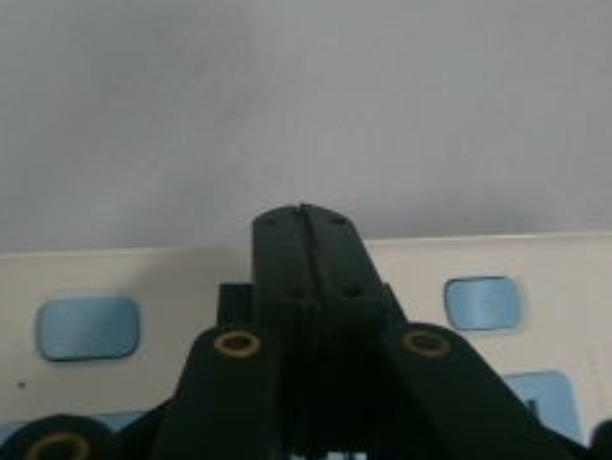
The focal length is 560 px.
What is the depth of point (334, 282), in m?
0.079
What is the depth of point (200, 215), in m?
0.150
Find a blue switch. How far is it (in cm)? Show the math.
Pixel: (479, 298)
Edge pixels: (482, 277), (482, 329)
Apparent span = 329 − 277 = 52 px
Actual span ≈ 1.2 cm
Depth = focal length × actual span ÷ apparent span = 560 × 1.2 ÷ 52 = 12.9 cm
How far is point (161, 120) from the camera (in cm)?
15.6
